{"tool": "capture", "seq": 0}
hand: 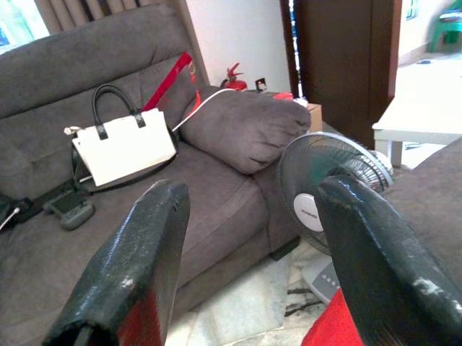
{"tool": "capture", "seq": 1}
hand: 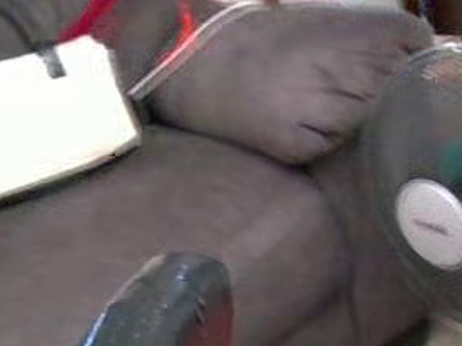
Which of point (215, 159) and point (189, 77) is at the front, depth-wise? point (215, 159)
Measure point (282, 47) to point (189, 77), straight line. about 9 inches
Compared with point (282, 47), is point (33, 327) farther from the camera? no
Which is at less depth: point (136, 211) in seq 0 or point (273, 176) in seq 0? point (136, 211) in seq 0
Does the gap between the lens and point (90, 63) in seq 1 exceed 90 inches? no
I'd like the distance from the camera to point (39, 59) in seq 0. about 39 inches
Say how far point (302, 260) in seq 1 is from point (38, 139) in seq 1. about 17 inches
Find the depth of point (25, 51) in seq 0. about 38 inches
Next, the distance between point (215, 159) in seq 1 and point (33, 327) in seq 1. about 13 inches
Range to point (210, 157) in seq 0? about 38 inches
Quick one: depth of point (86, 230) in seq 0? about 30 inches
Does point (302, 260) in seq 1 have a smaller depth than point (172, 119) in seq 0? yes
